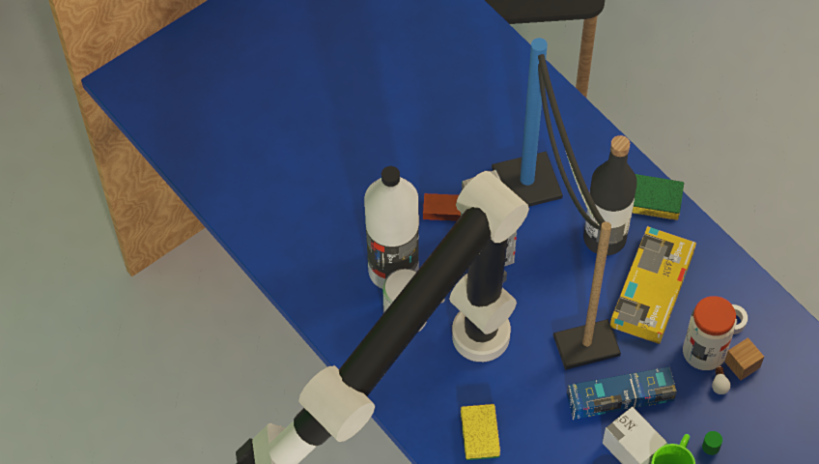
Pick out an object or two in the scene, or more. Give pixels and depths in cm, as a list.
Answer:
- bulb (720,382): 305.7 cm

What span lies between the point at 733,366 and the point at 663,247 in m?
0.242

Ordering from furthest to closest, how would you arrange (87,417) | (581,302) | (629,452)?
(87,417) > (581,302) > (629,452)

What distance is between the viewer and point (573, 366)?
3.098 metres

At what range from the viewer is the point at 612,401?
9.942 ft

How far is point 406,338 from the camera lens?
8.789 feet

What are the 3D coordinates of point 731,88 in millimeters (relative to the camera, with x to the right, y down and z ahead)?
(751, -334, 4294)

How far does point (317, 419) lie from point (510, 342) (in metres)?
0.581

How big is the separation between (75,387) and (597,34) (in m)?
1.478

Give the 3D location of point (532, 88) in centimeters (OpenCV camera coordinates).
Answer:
(20.1, -23.5, 301.3)

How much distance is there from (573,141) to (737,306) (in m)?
0.437

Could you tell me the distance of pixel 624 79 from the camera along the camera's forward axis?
4309mm

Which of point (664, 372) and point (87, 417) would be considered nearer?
point (664, 372)

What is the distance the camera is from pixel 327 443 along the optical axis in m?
3.850

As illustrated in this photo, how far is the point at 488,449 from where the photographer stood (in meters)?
3.002

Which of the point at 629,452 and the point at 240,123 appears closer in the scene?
the point at 629,452

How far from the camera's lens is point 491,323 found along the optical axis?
9.833 ft

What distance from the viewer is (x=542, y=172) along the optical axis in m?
3.283
